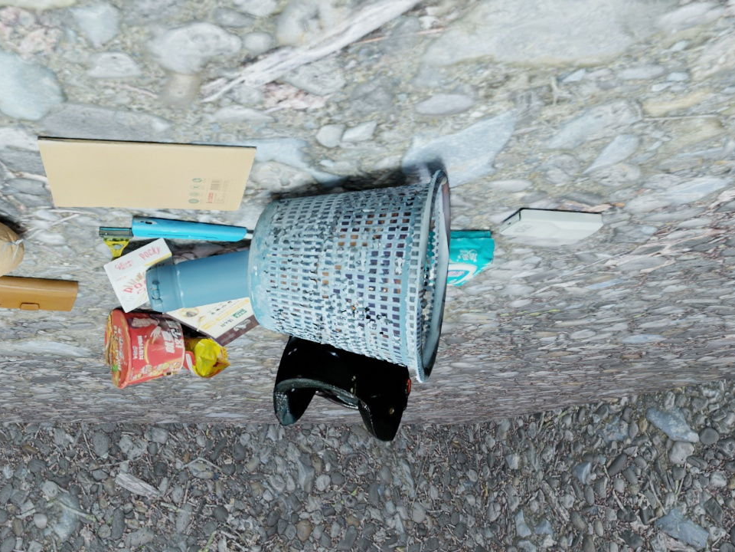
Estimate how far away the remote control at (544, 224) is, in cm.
89.9
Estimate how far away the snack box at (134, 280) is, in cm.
97.4
